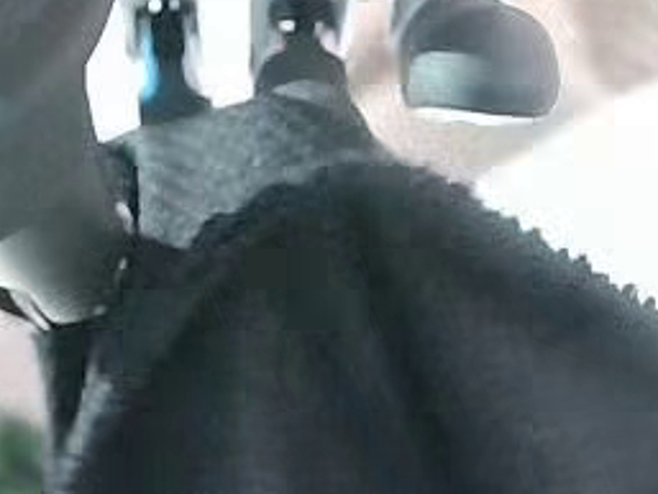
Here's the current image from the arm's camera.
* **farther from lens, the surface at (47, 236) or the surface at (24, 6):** the surface at (47, 236)
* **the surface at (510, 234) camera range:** 75 millimeters
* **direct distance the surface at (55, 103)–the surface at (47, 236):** 18 millimeters
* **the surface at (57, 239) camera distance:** 82 millimeters
